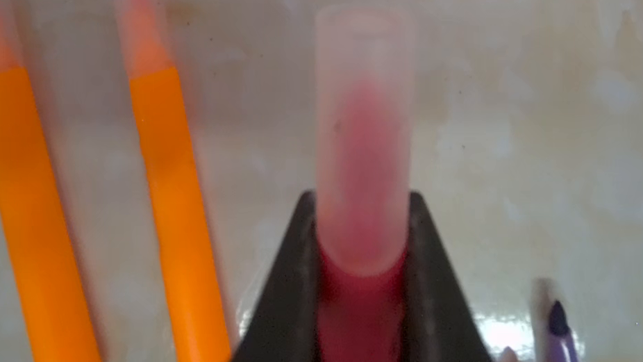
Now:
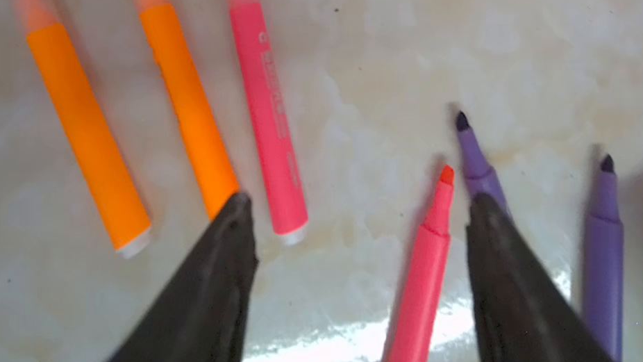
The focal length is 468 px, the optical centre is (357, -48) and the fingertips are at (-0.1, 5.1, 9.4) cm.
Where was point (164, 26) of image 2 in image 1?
[161, 106]
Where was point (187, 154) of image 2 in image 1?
[166, 304]
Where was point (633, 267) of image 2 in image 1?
out of view
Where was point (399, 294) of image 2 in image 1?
out of view
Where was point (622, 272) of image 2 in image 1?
out of view
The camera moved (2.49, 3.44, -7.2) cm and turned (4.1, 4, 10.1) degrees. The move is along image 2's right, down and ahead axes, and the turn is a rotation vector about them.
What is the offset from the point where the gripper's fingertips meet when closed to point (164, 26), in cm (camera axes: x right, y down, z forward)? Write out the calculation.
Match in image 1: (161, 106)
Lens distortion: small
Without the rotation = (161, 106) rotated by (-4.1, -4, -10.1) degrees = (150, 187)
Parallax in y = 187 − 26 = 161 px
Pixels from centre = 187 − (-48) = 235 px
Depth = (focal length × move down − pixels from centre × move ahead) / parallax = (468 × 3.44 − 235 × (-7.2)) / 161 = (1609.92 − (-1692)) / 161 = 3301.92 / 161 = 20.5 cm
Right of the camera ≈ -8.4 cm
Down from the camera ≈ 3.0 cm
From the fingertips = (right, down, depth) − fingertips = (-8.4, 3.0, 20.5) − (-0.1, 5.1, 9.4) = (-8.3, -2.1, 11.1) cm
Between the fingers? no
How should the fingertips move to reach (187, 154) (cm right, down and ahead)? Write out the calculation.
Match in image 1: (166, 304)
Lens distortion: small
Without the rotation = (166, 304) rotated by (-4.1, -4, -10.1) degrees = (188, 405)
Parallax in y = 405 − 154 = 251 px
Pixels from centre = 405 − (-48) = 453 px
Depth = (focal length × move down − pixels from centre × move ahead) / parallax = (468 × 3.44 − 453 × (-7.2)) / 251 = (1609.92 − (-3261.6)) / 251 = 4871.52 / 251 = 19.4 cm
Right of the camera ≈ -7.0 cm
Down from the camera ≈ 7.8 cm
From the fingertips = (right, down, depth) − fingertips = (-7.0, 7.8, 19.4) − (-0.1, 5.1, 9.4) = (-6.9, 2.7, 10.0) cm
Between the fingers? no
